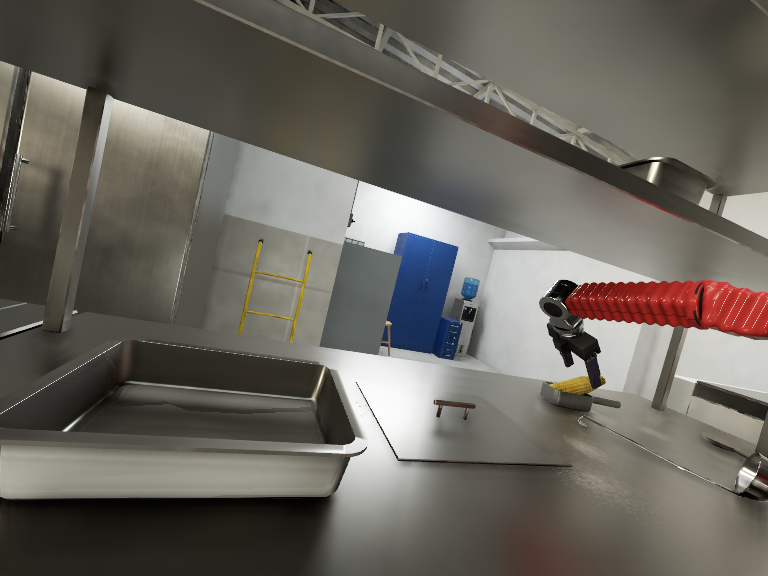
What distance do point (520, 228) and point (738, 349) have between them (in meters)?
3.461

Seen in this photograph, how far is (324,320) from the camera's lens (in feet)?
9.000

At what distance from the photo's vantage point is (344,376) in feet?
2.311

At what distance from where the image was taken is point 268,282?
8.420 feet

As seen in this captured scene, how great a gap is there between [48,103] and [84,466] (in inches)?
76.95

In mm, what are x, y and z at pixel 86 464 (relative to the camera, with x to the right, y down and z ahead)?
(-242, 143, 258)

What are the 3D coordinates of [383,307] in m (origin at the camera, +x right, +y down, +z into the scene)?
(-0.005, 0.195, 3.180)

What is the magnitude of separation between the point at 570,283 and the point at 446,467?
545 millimetres

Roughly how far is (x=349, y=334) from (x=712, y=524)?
2.767 m

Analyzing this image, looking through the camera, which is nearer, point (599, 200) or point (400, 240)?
point (599, 200)

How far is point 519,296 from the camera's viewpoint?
197.74 inches

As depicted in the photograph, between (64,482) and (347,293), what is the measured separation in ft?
9.177

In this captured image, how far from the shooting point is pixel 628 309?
619 mm

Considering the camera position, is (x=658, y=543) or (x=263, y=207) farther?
(x=263, y=207)

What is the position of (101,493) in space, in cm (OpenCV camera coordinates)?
(-23.7, 17.3, 26.7)

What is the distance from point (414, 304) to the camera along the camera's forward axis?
5000 mm

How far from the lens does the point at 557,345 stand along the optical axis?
83.5 cm

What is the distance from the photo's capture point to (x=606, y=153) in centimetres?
362.1

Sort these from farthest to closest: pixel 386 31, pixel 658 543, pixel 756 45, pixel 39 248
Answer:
1. pixel 386 31
2. pixel 39 248
3. pixel 756 45
4. pixel 658 543

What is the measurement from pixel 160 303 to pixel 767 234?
14.961 ft

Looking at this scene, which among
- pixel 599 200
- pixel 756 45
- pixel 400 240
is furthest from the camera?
pixel 400 240

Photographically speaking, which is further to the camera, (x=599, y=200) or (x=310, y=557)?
(x=599, y=200)

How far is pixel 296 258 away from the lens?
2.609 meters
